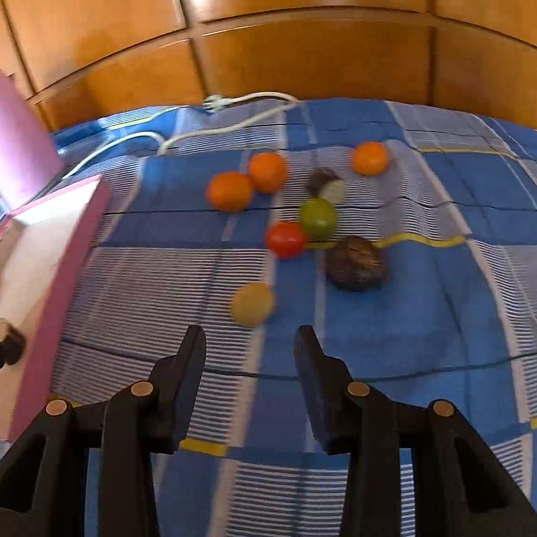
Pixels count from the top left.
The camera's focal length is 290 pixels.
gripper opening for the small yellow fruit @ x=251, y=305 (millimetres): 25
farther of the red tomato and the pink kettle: pink kettle
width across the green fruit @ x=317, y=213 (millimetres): 27
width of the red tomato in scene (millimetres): 27
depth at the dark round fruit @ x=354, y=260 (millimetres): 181
